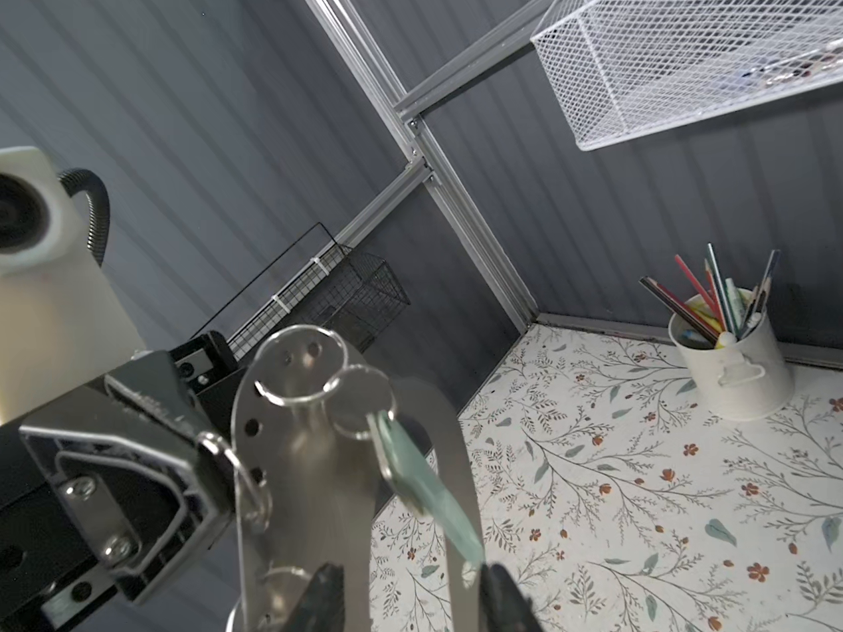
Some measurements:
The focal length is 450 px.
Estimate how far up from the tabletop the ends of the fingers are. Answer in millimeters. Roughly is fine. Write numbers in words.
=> four hundred twenty-eight millimetres
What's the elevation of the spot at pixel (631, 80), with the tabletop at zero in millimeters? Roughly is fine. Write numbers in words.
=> three hundred ninety millimetres
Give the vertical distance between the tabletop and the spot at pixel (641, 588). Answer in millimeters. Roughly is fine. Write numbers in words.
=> zero millimetres
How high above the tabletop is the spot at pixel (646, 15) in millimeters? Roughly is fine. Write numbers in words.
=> four hundred twenty-one millimetres
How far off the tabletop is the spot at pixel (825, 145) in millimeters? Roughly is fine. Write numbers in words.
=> two hundred thirty-three millimetres
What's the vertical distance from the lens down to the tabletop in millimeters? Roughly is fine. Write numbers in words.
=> five hundred millimetres
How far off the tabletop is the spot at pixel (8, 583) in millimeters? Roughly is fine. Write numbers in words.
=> four hundred sixty-nine millimetres
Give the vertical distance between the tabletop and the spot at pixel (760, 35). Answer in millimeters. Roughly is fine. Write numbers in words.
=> three hundred seventy-two millimetres
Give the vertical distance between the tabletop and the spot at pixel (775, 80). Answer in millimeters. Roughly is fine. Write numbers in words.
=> three hundred fifty-six millimetres
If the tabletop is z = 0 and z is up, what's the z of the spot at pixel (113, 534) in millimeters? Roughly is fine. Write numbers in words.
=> four hundred fifty-nine millimetres
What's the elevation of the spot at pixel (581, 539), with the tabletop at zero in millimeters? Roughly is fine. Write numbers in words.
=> zero millimetres
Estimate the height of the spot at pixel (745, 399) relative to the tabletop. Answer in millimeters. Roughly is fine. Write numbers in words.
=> thirty-five millimetres
